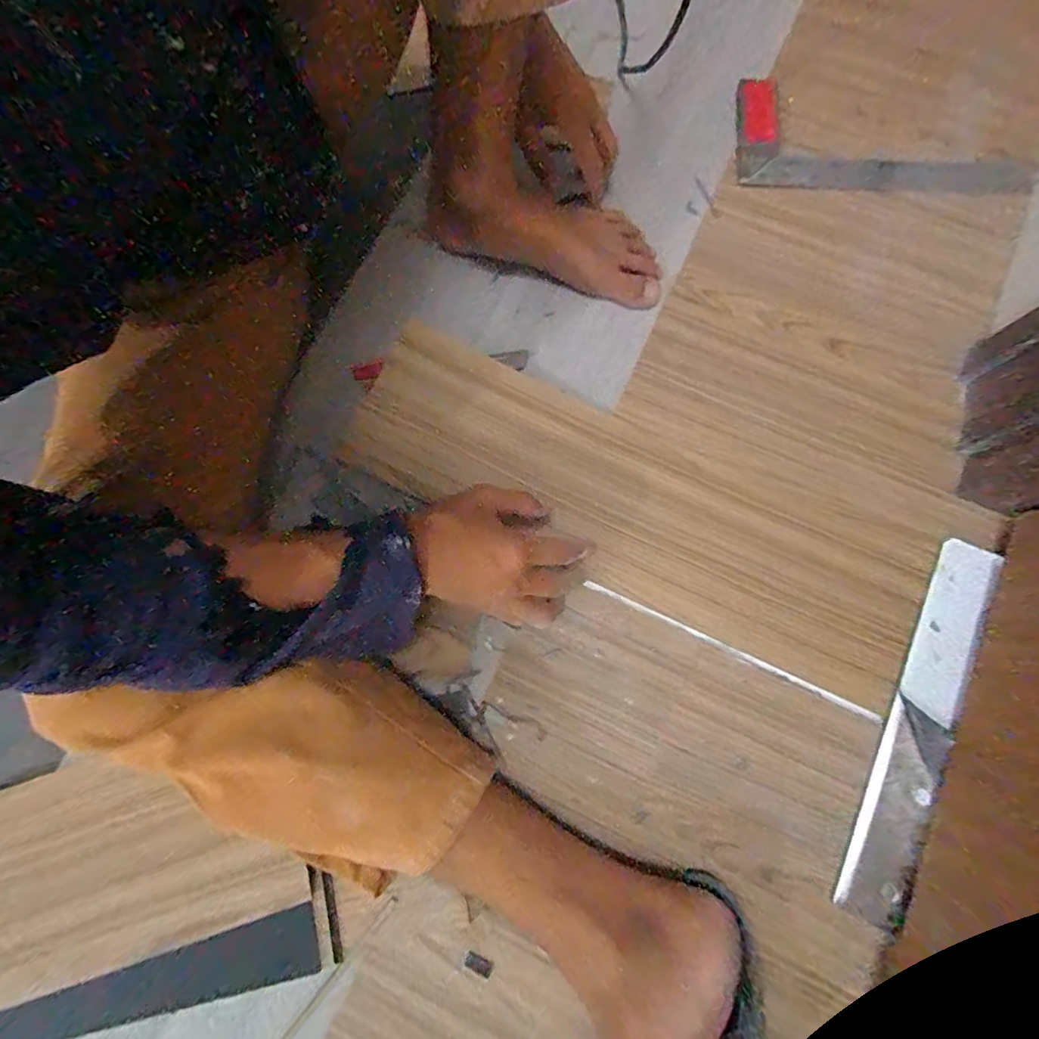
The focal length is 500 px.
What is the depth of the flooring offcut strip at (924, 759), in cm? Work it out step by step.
Endpoints: (970, 545), (865, 919)
Actual size ≈ 32.7 cm
Apparent size = √((970 - 865)² + (919 - 545)²) = 388 px
Distance = focal length · actual size / apparent size = 500 · 32.7 / 388 = 42.1 cm
